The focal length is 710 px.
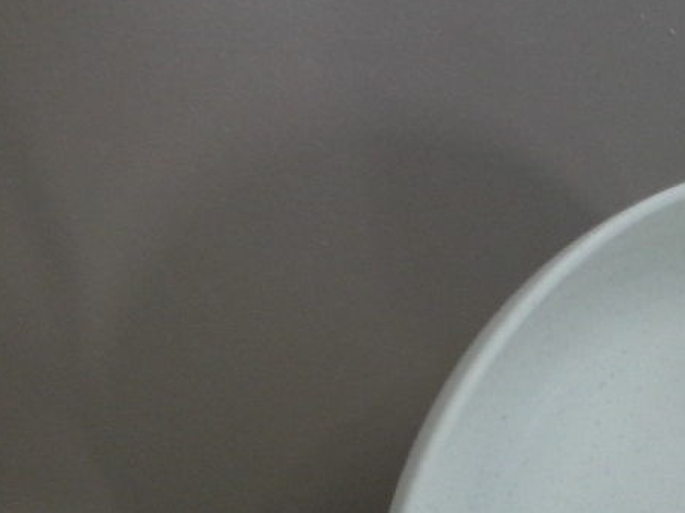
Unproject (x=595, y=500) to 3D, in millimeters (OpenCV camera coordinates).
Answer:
(69, 66, 193)

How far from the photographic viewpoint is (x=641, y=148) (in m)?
0.27

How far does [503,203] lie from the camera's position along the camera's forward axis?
248mm

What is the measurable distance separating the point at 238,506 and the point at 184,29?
0.481 ft

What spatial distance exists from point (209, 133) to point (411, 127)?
0.223 feet

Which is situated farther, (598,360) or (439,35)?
(439,35)

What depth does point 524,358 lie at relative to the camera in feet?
0.59

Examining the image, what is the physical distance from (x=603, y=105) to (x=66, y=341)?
203 millimetres

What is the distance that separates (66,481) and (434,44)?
0.18 m

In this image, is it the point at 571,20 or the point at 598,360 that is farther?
the point at 571,20

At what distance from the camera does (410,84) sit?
0.788 ft

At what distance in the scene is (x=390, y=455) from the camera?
0.23 metres

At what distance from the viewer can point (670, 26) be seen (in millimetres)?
277

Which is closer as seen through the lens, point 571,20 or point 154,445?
point 154,445

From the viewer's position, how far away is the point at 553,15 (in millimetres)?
261

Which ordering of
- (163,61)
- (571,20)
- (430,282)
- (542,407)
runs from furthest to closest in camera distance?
1. (571,20)
2. (430,282)
3. (163,61)
4. (542,407)

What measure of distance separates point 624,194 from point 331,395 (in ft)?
0.44

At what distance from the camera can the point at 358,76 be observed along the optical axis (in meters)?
0.23

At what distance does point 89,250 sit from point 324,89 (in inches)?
3.54

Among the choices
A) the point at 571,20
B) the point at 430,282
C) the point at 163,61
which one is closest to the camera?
the point at 163,61

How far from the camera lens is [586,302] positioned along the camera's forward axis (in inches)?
7.33

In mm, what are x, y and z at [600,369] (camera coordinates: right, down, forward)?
(70, 30, 193)

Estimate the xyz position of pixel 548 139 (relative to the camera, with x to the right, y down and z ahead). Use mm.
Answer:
(74, -42, 255)
